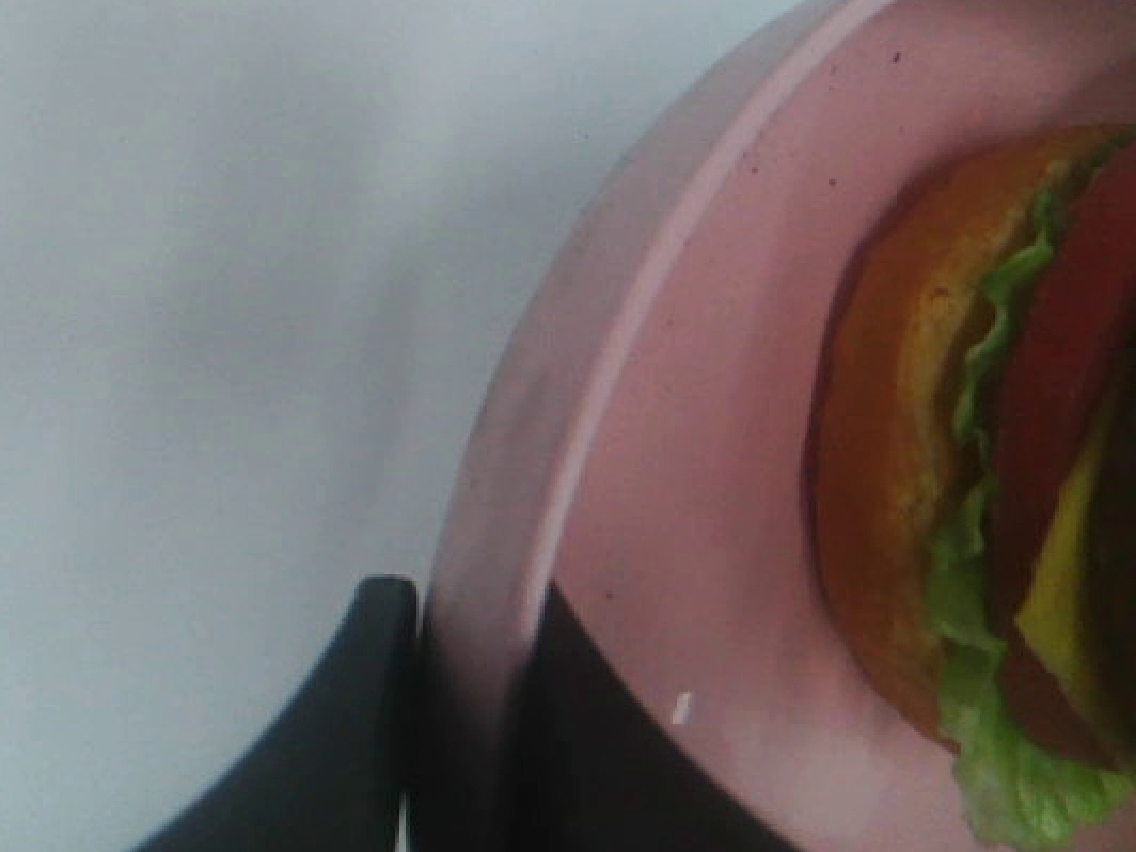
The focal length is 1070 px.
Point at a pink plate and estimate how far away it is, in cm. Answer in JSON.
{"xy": [635, 464], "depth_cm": 14.7}
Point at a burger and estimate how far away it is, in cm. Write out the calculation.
Location: (972, 443)
Endpoints: (972, 154), (972, 827)
Size in the image = 827 - 154 = 673 px
True size: about 10.2 cm
Distance = focal length * true size / size in the image = 1070 * 10.2 / 673 = 16.2 cm
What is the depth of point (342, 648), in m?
0.098
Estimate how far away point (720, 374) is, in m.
0.154
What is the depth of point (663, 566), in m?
0.152
